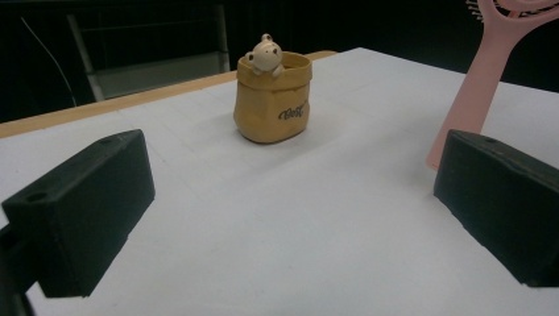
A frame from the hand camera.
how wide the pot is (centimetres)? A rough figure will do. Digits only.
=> 7
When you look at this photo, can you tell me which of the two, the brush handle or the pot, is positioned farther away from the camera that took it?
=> pot
